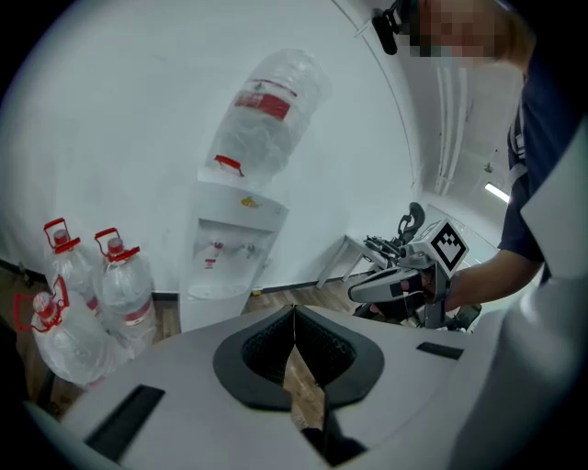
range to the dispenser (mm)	459
